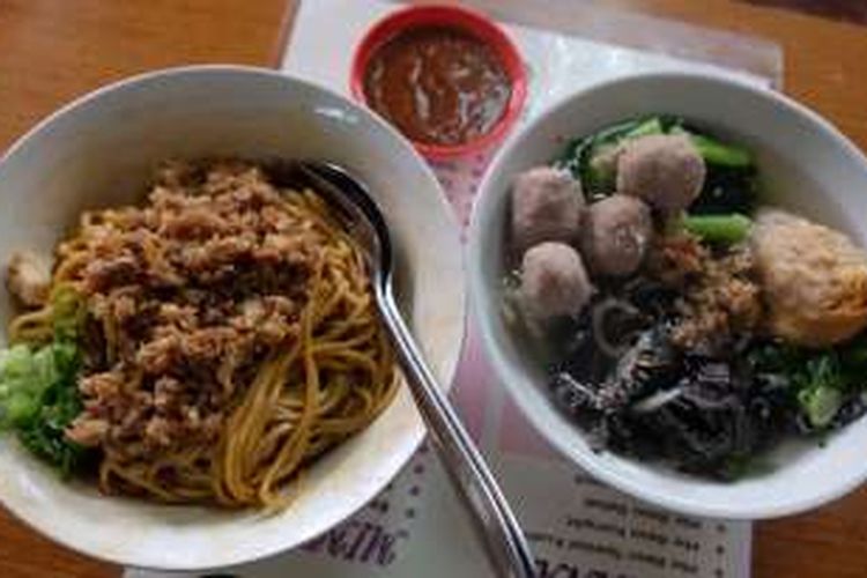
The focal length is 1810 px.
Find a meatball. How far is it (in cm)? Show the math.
Position in the image: (661, 171)
Endpoints: (617, 161), (703, 180)
Apparent span = √((703 − 617)² + (180 − 161)²) = 88 px
Real span ≈ 2.9 cm
Depth = focal length × real span ÷ apparent span = 1810 × 2.9 ÷ 88 = 59.6 cm
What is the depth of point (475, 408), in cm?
61.6
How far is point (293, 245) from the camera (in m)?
0.592
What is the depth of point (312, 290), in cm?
59.1
